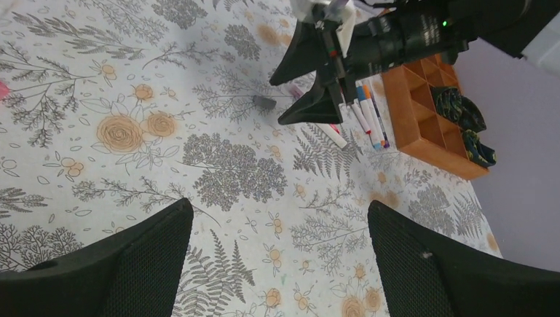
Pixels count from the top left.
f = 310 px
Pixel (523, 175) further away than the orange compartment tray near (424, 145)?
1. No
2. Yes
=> 2.
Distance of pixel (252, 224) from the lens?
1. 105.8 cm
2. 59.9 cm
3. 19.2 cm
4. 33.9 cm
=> 4.
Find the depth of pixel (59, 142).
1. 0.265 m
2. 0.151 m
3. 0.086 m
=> 1.
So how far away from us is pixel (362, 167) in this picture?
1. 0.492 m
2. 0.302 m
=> 1.
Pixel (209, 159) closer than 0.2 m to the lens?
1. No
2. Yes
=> 1.
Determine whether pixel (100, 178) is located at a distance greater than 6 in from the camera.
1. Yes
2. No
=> 1.
